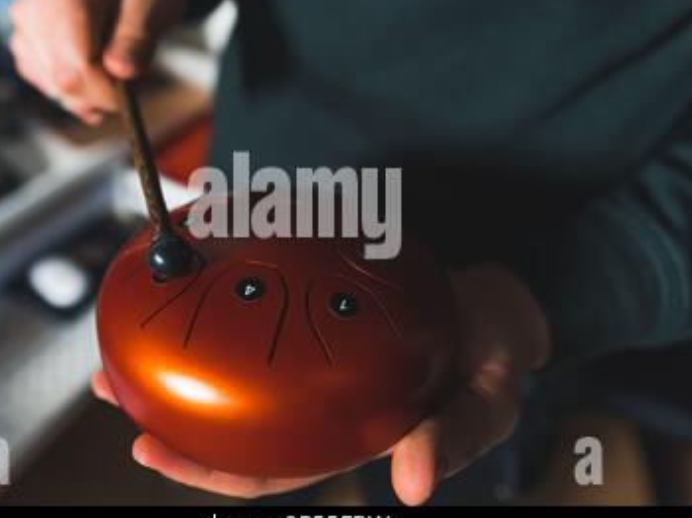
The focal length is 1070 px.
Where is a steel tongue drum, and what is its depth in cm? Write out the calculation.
Position in the image: (267, 343)
Opposite edges: (101, 295), (437, 386)
Size in the image = sqrt((437 - 101)^2 + (386 - 295)^2) = 348 px
Actual size ≈ 15.0 cm
Distance = focal length * actual size / size in the image = 1070 * 15.0 / 348 = 46.1 cm
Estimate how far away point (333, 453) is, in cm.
46.4
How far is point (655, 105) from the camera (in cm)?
65.1
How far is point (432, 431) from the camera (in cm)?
47.8
